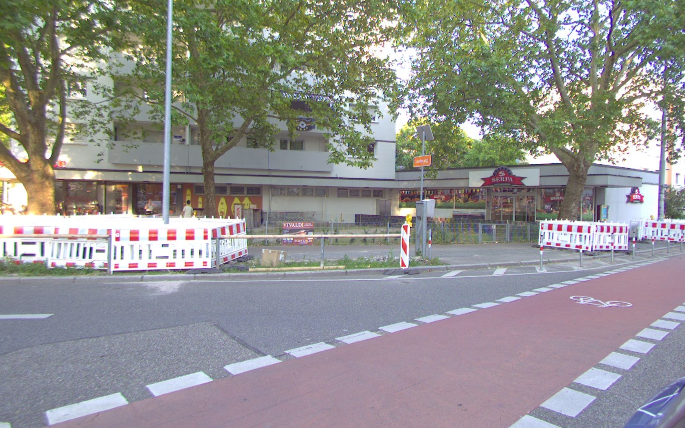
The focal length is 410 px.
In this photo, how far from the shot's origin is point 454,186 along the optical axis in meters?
30.3

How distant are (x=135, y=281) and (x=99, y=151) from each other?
21529 mm

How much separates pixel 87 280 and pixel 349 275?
555 centimetres

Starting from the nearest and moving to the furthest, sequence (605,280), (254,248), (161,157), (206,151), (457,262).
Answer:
(605,280)
(457,262)
(254,248)
(206,151)
(161,157)

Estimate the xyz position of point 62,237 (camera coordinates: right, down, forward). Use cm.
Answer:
(-623, 51, 879)

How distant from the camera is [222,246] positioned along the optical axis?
9.95 m

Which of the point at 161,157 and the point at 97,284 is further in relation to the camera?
the point at 161,157

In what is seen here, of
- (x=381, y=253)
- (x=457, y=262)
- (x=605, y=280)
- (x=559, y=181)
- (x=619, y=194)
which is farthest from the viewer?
(x=619, y=194)

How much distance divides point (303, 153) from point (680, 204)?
1576 inches

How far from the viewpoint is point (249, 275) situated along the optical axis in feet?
29.7

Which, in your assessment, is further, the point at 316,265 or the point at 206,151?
the point at 206,151

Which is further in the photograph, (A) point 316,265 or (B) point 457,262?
(B) point 457,262

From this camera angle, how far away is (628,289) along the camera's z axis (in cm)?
806

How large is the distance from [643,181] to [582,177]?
658 cm

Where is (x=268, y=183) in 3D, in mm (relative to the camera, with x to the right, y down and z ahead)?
(-5012, -2024, 27435)

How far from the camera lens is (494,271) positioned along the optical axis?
10.5 meters

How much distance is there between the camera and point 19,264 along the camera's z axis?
8647mm

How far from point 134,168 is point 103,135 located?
2714 millimetres

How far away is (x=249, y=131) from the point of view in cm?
2451

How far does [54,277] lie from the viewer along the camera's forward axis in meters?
8.05

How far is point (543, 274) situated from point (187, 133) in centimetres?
2371

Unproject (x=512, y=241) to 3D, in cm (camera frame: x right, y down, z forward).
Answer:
(746, 119, 1834)

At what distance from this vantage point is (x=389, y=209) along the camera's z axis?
104 ft
